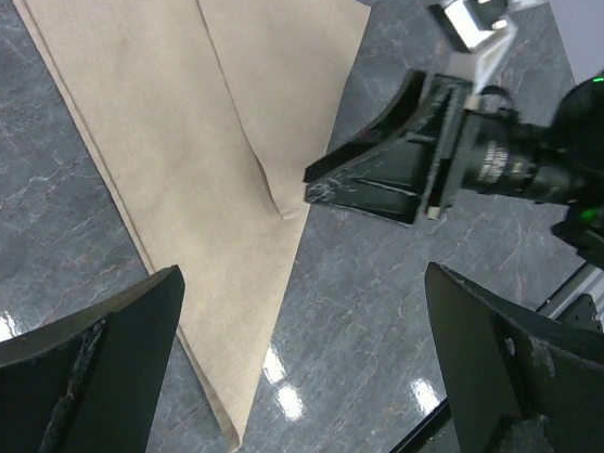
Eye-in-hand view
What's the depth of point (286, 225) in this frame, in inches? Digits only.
15.4

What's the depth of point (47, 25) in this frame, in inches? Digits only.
12.4

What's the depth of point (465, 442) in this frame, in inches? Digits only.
4.4

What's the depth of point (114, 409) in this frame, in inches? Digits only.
3.9

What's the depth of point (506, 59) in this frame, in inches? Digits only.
22.5

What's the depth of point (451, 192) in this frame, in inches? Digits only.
11.4

